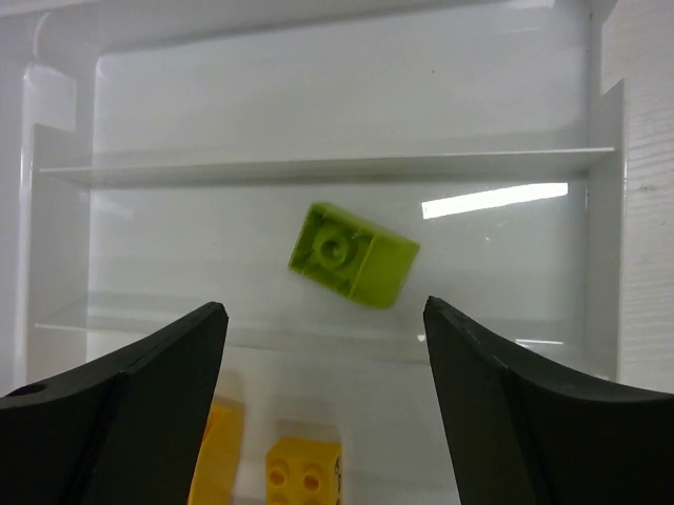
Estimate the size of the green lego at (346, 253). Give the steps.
Real span ≈ 4.9 cm
Endpoints: (300, 233), (403, 279)
Apparent span = √((403 − 300)² + (279 − 233)²) = 113 px
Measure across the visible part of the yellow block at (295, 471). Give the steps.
Real span ≈ 3.3 cm
Endpoints: (266, 471), (340, 471)
Apparent span = 340 − 266 = 74 px
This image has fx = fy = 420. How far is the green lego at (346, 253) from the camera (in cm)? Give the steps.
Depth = focal length × real span ÷ apparent span = 420 × 4.9 ÷ 113 = 18.2 cm
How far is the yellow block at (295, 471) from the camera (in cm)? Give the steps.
Depth = focal length × real span ÷ apparent span = 420 × 3.3 ÷ 74 = 18.7 cm
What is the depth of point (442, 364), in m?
0.125
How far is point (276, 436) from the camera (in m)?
0.209
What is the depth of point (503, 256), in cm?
18.1
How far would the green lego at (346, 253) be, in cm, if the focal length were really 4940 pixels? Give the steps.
Depth = focal length × real span ÷ apparent span = 4940 × 4.9 ÷ 113 = 214.2 cm
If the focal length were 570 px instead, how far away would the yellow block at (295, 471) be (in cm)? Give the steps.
Depth = focal length × real span ÷ apparent span = 570 × 3.3 ÷ 74 = 25.4 cm
